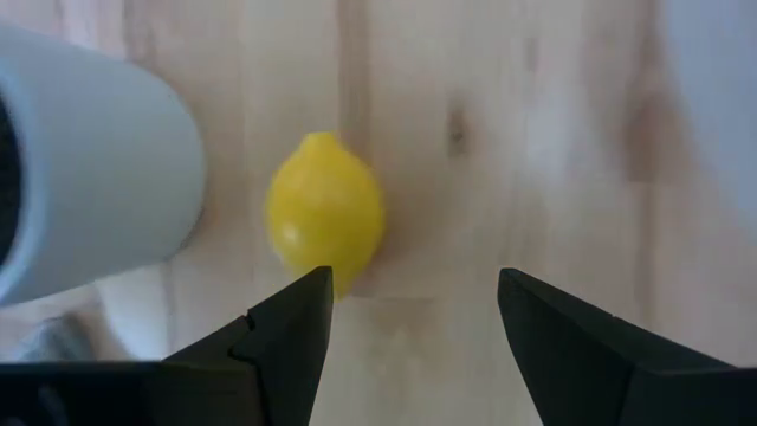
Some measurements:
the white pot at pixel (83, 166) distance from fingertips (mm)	106
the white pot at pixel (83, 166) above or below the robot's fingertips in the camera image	above
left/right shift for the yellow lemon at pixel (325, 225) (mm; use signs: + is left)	+31
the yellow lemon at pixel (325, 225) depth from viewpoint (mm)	143
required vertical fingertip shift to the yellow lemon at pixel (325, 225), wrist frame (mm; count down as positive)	-3
